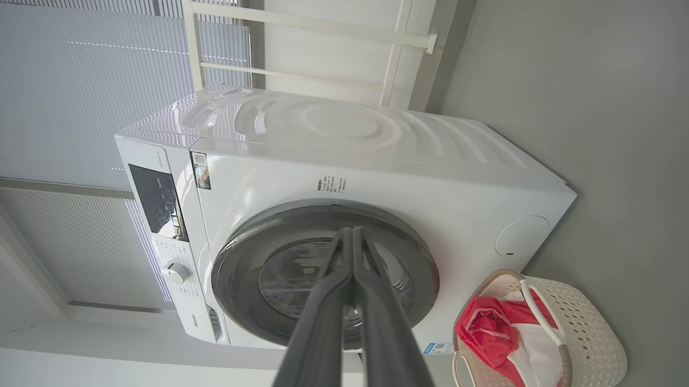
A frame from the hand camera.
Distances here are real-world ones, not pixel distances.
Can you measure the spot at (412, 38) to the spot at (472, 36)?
10.6 inches
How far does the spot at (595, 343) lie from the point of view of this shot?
14.9 inches
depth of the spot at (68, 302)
84.4 inches
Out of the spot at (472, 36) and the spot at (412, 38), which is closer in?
the spot at (472, 36)
